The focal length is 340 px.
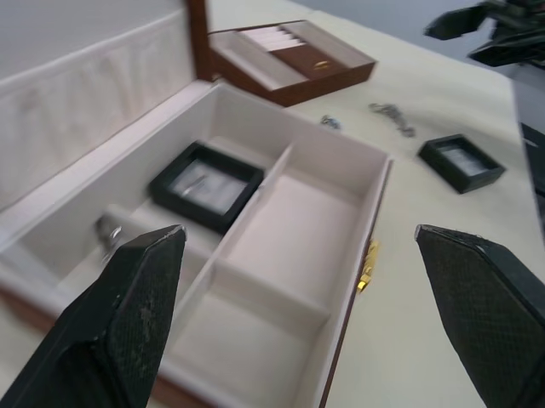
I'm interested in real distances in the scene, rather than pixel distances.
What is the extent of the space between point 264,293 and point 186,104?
0.174m

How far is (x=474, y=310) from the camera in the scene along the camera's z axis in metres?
0.074

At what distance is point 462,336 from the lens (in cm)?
7.8

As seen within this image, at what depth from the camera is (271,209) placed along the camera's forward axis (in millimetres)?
285

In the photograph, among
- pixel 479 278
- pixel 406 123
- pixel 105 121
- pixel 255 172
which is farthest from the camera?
pixel 406 123

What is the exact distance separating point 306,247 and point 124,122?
0.166 m

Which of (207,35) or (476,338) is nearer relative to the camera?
(476,338)

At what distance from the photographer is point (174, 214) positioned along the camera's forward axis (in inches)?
10.27

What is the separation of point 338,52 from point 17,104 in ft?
1.402

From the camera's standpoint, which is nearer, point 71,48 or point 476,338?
point 476,338

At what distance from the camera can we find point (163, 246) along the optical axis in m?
0.083

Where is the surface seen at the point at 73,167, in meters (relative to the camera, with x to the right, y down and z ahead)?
(-0.127, -0.022, 0.213)

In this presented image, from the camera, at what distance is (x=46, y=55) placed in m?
0.184

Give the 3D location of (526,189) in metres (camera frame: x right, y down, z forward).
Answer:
(0.295, -0.014, 0.387)

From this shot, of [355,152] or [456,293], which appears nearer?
[456,293]

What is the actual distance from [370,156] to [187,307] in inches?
7.46

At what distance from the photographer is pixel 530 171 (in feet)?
1.483

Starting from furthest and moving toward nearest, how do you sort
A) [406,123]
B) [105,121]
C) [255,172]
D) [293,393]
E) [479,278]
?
[406,123], [255,172], [105,121], [293,393], [479,278]

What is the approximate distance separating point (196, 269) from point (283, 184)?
0.125 metres

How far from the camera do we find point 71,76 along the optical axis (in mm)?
199

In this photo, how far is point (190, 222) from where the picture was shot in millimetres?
259

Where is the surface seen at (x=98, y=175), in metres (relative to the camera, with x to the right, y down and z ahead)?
(-0.108, -0.016, 0.207)

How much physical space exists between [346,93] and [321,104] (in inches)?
2.31
